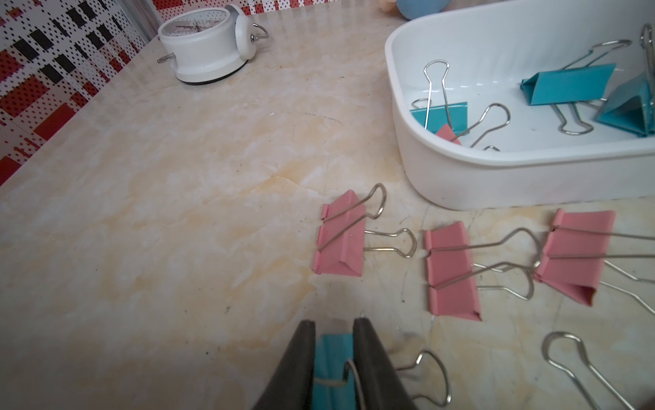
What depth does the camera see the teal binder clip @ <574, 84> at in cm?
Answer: 19.9 centimeters
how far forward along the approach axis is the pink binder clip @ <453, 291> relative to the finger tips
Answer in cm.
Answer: 3.2 centimeters
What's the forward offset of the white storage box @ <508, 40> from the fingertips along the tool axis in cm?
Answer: 18.8 centimeters
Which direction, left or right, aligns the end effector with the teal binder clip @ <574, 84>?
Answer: Right
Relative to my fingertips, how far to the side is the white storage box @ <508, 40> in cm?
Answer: 16.3 centimeters right
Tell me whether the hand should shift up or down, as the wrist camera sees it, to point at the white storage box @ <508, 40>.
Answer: Up
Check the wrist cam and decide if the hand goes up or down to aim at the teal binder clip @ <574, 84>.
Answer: Up
